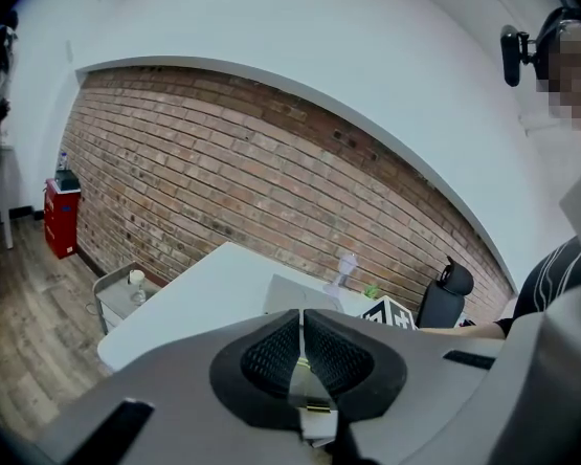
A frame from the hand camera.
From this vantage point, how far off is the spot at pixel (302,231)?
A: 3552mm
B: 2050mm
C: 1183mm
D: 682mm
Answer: D
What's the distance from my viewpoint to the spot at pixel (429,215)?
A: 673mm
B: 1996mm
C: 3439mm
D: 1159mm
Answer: A
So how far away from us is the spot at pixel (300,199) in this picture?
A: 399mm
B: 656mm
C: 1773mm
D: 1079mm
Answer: B
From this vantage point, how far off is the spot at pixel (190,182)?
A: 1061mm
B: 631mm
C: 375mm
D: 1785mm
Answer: B
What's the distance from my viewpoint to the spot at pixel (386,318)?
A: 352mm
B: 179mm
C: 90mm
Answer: B
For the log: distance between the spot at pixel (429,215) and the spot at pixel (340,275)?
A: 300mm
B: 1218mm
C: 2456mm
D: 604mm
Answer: D
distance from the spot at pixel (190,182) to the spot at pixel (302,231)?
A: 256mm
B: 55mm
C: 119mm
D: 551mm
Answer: D
